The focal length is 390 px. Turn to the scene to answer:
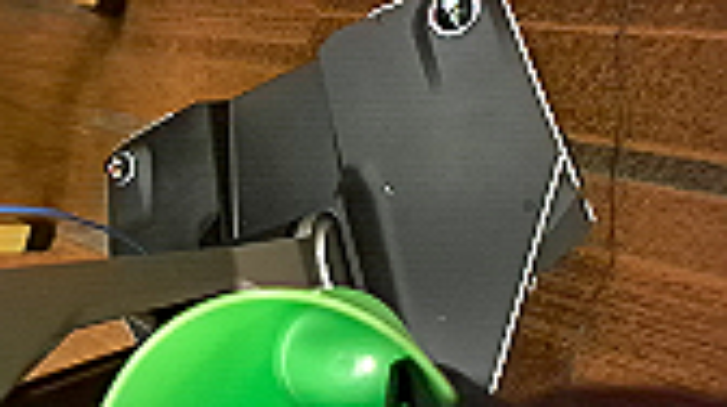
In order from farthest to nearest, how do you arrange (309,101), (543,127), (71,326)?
(309,101) > (543,127) > (71,326)

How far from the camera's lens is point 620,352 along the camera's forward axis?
60.8 centimetres

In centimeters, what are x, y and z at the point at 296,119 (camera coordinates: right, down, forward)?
(-9.1, -11.6, 53.8)

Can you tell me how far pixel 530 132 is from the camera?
0.392 metres

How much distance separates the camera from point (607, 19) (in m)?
0.638

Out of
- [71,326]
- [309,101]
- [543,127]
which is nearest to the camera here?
[71,326]

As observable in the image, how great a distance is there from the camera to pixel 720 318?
571mm

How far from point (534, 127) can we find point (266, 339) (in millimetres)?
343

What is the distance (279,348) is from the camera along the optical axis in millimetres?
160

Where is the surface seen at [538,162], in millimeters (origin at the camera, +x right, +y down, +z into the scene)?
(173, -40, 385)

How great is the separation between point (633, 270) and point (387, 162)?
0.455m

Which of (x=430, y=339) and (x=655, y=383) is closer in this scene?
(x=430, y=339)

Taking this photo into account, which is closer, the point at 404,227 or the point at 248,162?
the point at 404,227

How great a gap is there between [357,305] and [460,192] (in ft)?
0.992

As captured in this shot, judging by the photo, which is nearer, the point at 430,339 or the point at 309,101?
the point at 430,339

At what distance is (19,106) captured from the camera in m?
1.216

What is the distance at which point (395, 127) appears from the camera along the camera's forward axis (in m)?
0.446

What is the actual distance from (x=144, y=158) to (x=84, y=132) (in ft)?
2.160

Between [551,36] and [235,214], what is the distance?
597mm

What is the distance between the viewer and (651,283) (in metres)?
0.601

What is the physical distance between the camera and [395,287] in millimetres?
418

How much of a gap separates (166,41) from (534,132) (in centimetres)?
94.8

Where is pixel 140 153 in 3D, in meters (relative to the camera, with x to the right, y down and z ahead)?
(-0.344, -0.077, 0.606)
